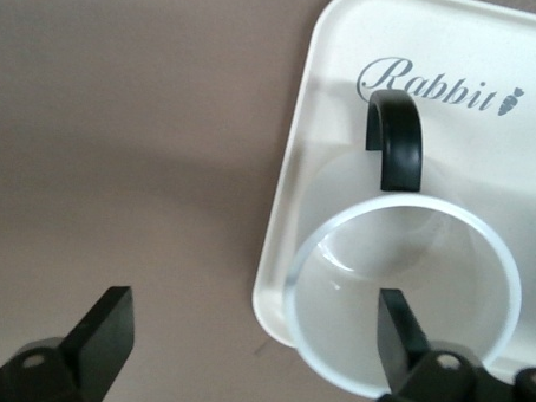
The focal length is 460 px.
Query: A robot ignoring depth compares the image sizes of the cup at (383, 224) and the black handle at (393, 125). Would it underestimate or overestimate the true size of the cup at (383, 224) relative to the black handle at (393, 125)?
Result: underestimate
Query: If the image were mistakenly rotated a full 360 degrees, which side of centre would the black handle at (393, 125) land on, left or right?
Result: right
Query: If you convert top-origin pixel y to y-up coordinates using y' = height - y, which has the larger y', the black handle at (393, 125) or the cup at (383, 224)?
Result: the black handle
